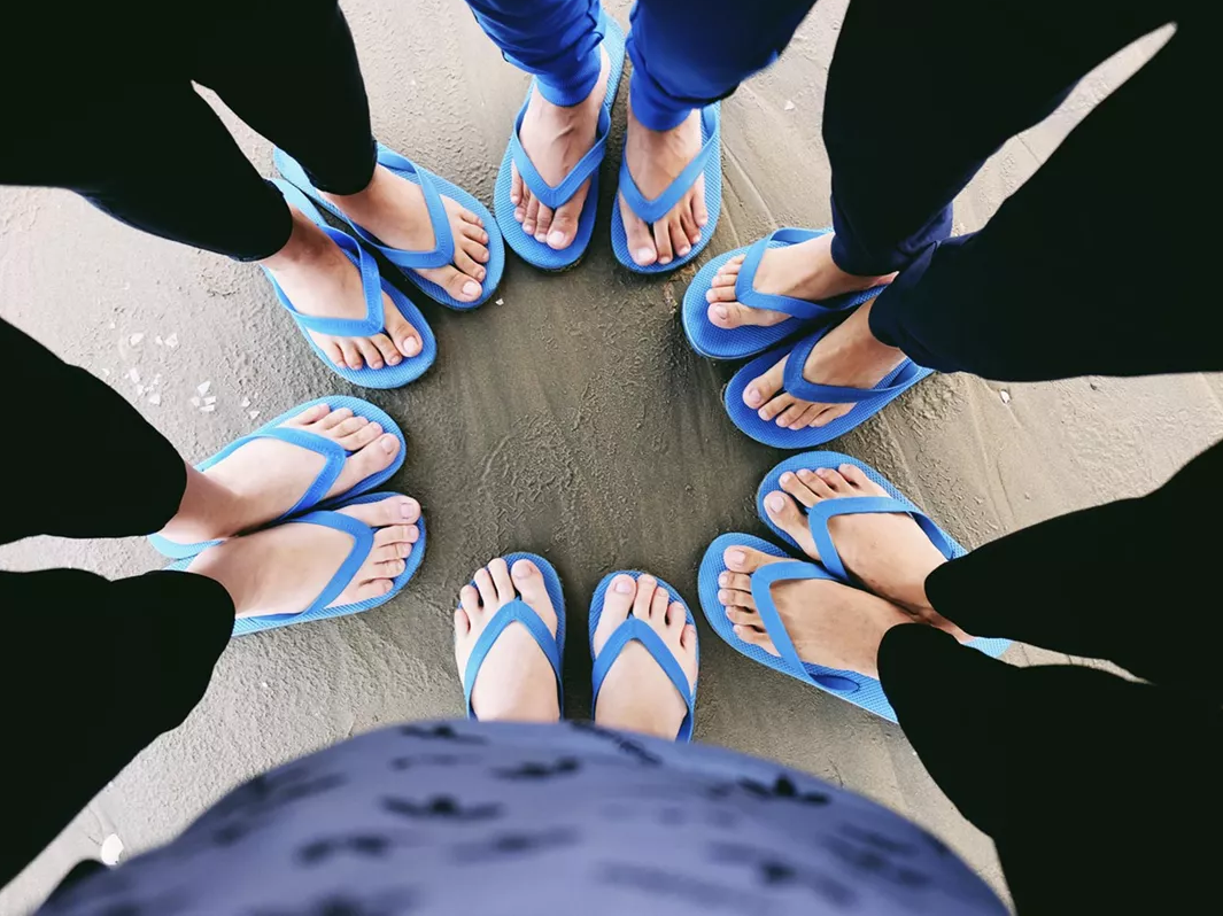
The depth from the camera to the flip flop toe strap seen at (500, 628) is 81.8 centimetres.
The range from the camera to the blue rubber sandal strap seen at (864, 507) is 83.5 centimetres.
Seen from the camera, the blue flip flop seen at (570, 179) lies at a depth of 84.7 centimetres.
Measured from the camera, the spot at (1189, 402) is 87.0 centimetres away.
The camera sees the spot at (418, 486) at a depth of 88.4 centimetres.
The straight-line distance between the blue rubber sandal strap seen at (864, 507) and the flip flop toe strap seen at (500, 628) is 35.9 centimetres.
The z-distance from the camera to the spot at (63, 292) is 90.2 centimetres.
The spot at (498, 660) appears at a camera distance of 81.7 centimetres.
